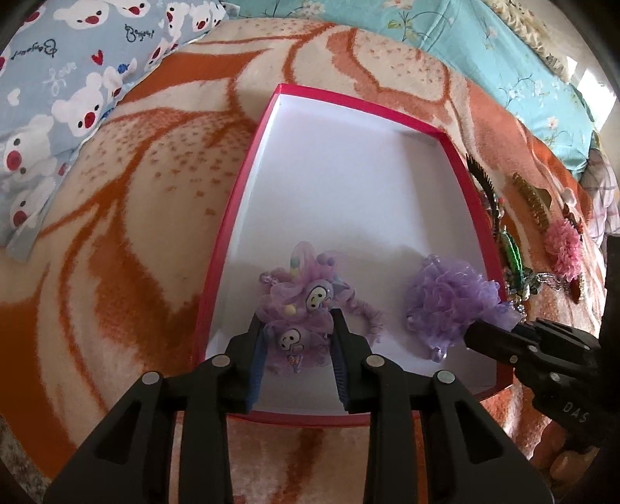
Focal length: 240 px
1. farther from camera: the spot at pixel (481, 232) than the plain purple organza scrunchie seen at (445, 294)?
Yes.
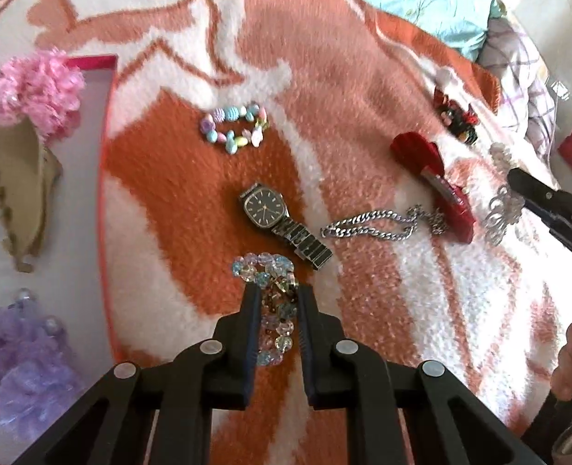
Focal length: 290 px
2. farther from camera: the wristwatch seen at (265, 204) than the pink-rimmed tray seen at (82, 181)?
Yes.
